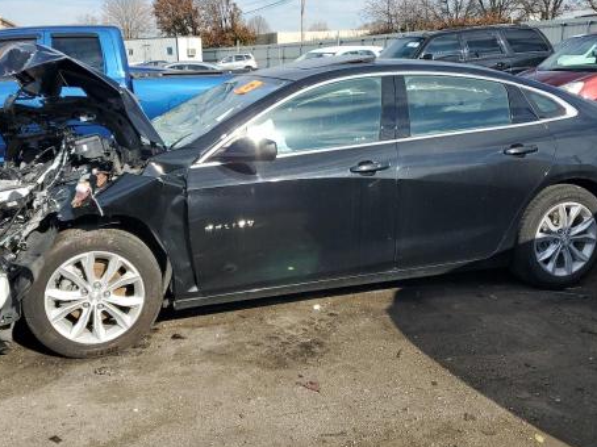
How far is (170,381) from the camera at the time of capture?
351cm

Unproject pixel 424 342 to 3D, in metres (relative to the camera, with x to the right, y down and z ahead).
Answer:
(0.75, 0.71, 3.97)

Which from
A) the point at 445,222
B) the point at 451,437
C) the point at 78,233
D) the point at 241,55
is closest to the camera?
the point at 451,437

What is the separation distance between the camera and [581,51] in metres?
10.3

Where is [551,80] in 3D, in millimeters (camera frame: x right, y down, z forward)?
(3606, -2037, 9427)

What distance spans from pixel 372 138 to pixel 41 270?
213 cm

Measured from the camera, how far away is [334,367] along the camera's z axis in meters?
3.68

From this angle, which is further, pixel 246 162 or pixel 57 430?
pixel 246 162

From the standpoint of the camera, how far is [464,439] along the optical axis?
9.94 ft

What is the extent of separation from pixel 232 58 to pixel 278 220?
4056cm

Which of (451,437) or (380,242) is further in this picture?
(380,242)

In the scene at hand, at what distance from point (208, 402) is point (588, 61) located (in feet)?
29.5

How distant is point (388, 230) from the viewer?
165 inches

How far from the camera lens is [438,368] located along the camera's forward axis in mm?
3670

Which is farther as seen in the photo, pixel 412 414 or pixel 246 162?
pixel 246 162

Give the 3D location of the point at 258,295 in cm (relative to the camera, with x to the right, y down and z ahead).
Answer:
(-25, 44, 404)

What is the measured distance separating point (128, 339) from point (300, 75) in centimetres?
198

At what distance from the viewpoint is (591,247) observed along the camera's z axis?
478cm

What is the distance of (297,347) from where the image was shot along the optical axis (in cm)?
390

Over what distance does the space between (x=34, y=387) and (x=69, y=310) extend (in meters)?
0.44

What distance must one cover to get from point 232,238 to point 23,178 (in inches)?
56.0

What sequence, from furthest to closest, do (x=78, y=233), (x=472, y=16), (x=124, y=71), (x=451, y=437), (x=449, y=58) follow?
1. (x=472, y=16)
2. (x=449, y=58)
3. (x=124, y=71)
4. (x=78, y=233)
5. (x=451, y=437)

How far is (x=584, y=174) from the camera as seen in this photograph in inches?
183
